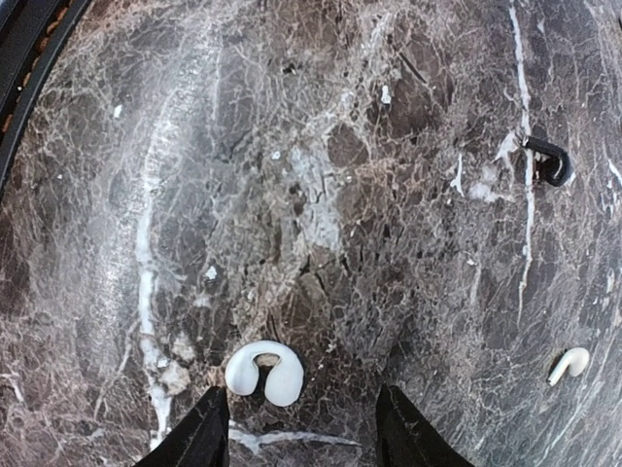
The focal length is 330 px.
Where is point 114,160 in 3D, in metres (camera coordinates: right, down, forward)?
(-0.069, -0.027, 0.108)

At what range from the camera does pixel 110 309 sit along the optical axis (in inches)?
4.29

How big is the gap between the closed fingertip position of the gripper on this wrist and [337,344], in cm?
3.4

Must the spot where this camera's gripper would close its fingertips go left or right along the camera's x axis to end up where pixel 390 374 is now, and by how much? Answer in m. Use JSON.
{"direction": "right", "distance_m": 0.036}

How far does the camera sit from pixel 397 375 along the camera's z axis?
0.419 feet

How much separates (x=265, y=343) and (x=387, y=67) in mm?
118

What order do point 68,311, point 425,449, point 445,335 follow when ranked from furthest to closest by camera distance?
1. point 445,335
2. point 68,311
3. point 425,449

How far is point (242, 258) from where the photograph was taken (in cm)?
11.6

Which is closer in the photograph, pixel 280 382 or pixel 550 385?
pixel 280 382

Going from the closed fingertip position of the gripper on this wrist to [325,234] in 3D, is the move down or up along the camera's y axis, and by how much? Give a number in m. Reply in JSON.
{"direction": "up", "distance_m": 0.052}

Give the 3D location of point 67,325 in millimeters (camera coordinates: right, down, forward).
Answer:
(-92, 36, 106)

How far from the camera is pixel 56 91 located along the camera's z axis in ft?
0.333

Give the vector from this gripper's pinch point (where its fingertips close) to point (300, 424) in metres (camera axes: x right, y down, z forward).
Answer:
(-0.001, 0.026, 0.029)

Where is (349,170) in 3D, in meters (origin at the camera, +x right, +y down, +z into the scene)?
(0.018, -0.024, 0.122)

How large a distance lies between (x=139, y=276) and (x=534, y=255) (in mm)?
177

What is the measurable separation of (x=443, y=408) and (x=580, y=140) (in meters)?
0.169

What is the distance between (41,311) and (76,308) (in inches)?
0.72

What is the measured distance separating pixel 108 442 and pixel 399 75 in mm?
201

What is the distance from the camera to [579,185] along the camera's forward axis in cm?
14.4

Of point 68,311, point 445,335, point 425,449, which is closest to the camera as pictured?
point 425,449

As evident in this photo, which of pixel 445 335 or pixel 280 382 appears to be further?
pixel 445 335

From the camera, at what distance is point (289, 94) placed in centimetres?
11.7

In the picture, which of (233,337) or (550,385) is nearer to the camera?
(233,337)

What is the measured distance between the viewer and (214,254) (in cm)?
11.5

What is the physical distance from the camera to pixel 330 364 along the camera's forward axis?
0.404 ft

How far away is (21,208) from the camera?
10.1cm

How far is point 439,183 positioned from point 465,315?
0.059 meters
